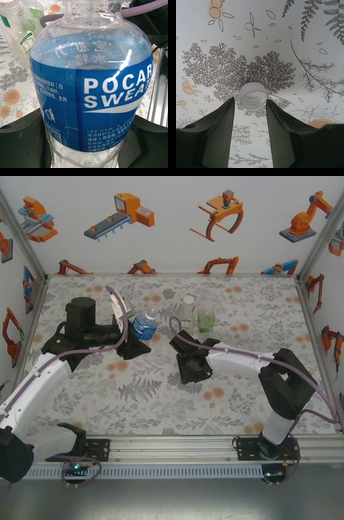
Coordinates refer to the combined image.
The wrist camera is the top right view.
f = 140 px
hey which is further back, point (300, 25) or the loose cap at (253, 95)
The loose cap at (253, 95) lies farther out.
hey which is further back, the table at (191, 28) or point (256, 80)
Point (256, 80) lies farther out.
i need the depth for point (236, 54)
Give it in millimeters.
It's roughly 136 millimeters from the lens.
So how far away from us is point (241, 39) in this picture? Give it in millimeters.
It's about 128 millimeters away.
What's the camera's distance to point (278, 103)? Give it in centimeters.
I'd say 16.8 centimeters.
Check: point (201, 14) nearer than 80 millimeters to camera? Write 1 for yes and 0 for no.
0
